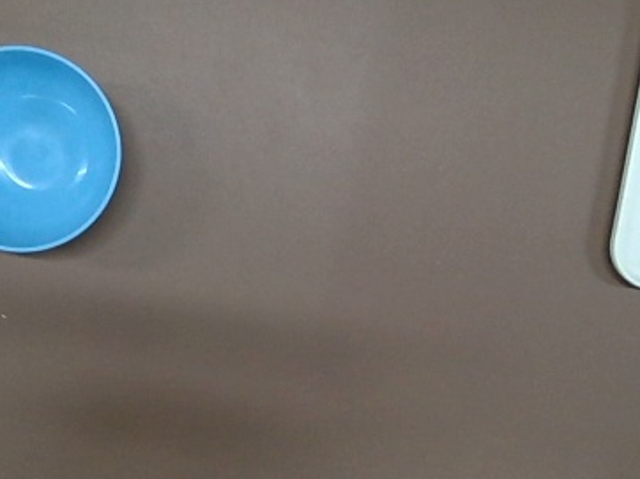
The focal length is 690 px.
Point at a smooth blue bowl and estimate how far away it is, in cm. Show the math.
Pixel: (16, 129)
Edges: (19, 46), (19, 251)
Size in the image = 251 − 46 = 205 px
Real size ≈ 13.5 cm
Distance = focal length × real size / size in the image = 690 × 13.5 / 205 = 45.4 cm
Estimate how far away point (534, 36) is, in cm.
50.0
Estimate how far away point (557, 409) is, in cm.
53.3
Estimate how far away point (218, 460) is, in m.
0.531
